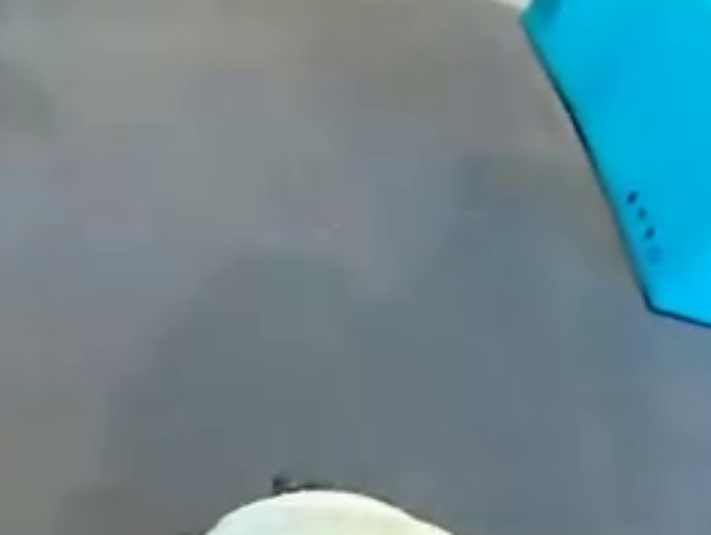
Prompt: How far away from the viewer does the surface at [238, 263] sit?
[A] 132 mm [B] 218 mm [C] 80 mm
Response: [B]

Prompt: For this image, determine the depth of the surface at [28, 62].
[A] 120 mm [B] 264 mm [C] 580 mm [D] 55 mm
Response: [B]

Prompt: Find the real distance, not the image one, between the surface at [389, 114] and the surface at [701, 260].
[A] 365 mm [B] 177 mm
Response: [B]

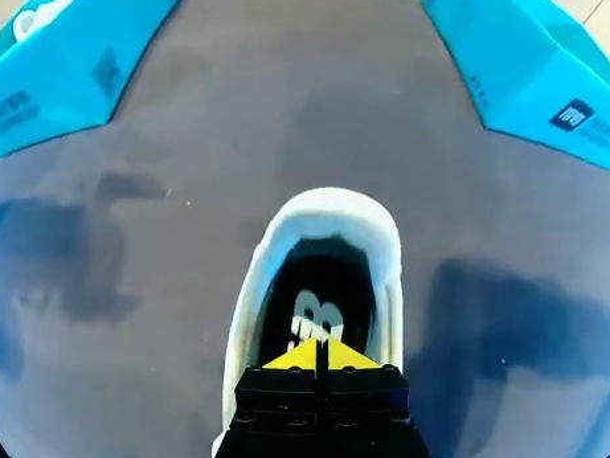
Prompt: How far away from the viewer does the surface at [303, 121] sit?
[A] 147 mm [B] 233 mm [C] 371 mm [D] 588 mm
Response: [B]

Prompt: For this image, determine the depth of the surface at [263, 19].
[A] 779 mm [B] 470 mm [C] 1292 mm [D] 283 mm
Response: [D]

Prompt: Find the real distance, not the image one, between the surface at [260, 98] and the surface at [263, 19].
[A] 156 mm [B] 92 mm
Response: [A]

